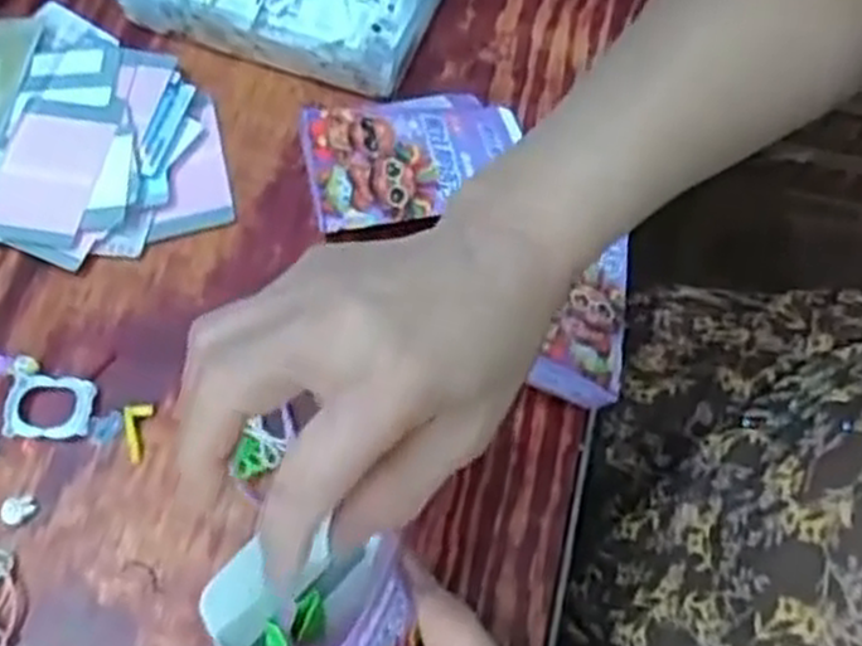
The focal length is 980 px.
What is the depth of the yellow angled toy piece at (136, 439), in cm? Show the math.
Endpoints: (148, 403), (132, 465)
Real size ≈ 3.2 cm
Size in pixels = √((148 - 132)² + (465 - 403)²) = 64 px
Depth = focal length × real size / size in pixels = 980 × 3.2 / 64 = 49.0 cm
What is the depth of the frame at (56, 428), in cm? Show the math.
Endpoints: (3, 407), (94, 407)
Real size ≈ 4.6 cm
Size in pixels = 94 - 3 = 91 px
Depth = focal length × real size / size in pixels = 980 × 4.6 / 91 = 49.5 cm
